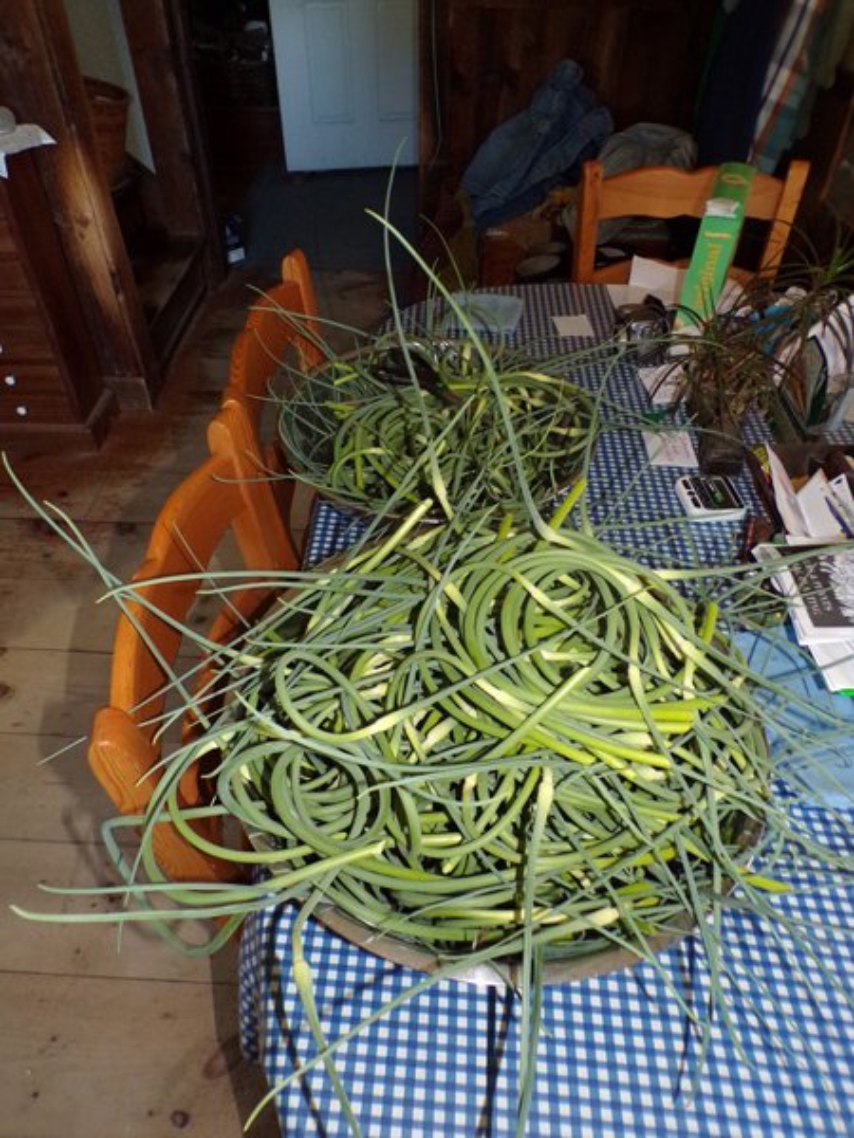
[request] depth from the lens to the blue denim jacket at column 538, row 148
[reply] 3.03 m.
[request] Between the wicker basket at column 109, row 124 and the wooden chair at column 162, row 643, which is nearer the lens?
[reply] The wooden chair.
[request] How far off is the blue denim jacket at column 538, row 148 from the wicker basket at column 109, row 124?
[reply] 1.10 m.
